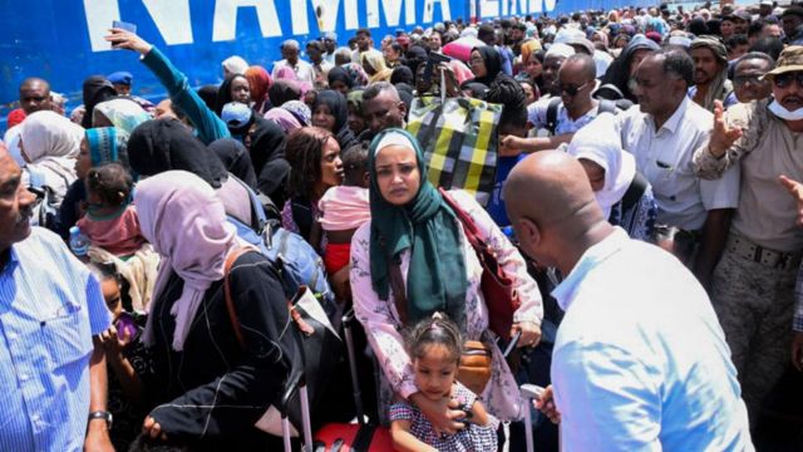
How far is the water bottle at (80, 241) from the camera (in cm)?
316.4
